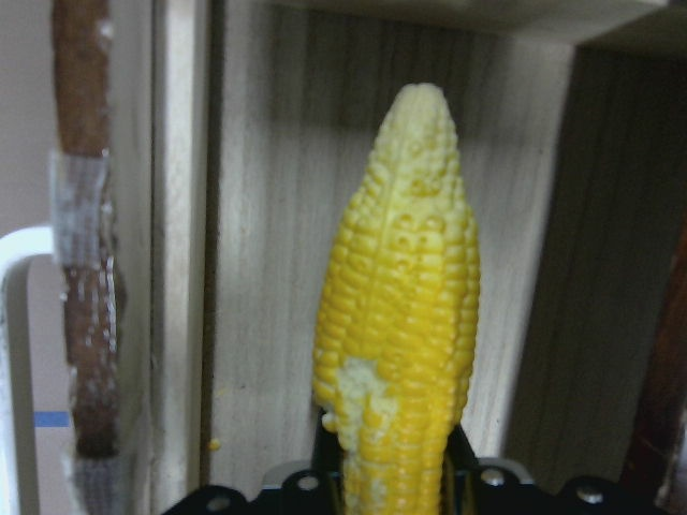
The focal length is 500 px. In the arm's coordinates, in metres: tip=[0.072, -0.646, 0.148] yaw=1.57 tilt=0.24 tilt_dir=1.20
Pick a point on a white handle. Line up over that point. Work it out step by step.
White handle: at (32, 241)
Going straight down, the gripper lands at: (384, 437)
Error right in the image ≈ -0.093 m
Error up in the image ≈ 0.070 m
Image right, in the arm's axes = (cos(yaw), sin(yaw)) = (cos(1.57), sin(1.57)) = (0.001, 1.000)
Image up, in the arm's axes = (-sin(yaw), cos(yaw)) = (-1.000, 0.001)
Move = error right × image right + error up × image up = -0.093 × (0.001, 1.000) + 0.070 × (-1.000, 0.001) = (-0.070, -0.093) m
Target = tip + move = (0.072, -0.646) + (-0.070, -0.093) = (0.002, -0.739) m
Length of the move = √((-0.070)² + (-0.093)²) = 0.116 m
Lined up before moving (within 0.02 m)? 0.116 ≥ 0.02, so no
